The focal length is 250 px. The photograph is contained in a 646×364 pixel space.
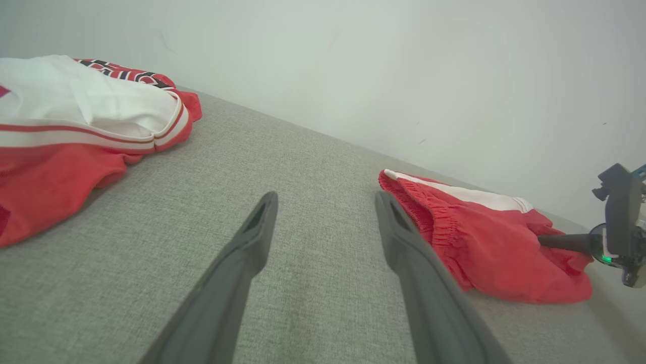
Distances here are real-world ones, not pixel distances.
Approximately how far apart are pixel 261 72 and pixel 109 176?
15.83 inches

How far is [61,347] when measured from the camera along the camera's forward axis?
11.2 cm

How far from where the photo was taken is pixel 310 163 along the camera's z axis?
11.81 inches

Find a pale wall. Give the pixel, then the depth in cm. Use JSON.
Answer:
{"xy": [353, 60], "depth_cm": 48.5}

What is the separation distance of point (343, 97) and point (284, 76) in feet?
0.433

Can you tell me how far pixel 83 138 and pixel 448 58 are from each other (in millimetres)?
574

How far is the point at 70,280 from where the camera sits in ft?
0.434

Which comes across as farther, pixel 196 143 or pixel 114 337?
pixel 196 143

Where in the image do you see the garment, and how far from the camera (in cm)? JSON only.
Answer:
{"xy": [484, 247], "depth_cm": 21.5}

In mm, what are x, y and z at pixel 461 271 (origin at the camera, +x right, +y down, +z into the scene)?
(125, 71, 222)

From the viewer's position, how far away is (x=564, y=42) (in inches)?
17.99

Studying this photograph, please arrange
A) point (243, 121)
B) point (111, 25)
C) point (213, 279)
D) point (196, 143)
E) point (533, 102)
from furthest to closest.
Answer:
1. point (533, 102)
2. point (111, 25)
3. point (243, 121)
4. point (196, 143)
5. point (213, 279)

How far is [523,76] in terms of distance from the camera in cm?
49.5

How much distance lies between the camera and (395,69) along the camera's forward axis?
1.615 ft

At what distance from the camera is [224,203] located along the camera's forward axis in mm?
207

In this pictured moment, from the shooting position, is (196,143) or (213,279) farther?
(196,143)

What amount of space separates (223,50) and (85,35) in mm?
285

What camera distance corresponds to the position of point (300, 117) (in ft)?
1.799

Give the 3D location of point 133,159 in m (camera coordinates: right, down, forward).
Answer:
(-0.160, -0.028, 0.200)
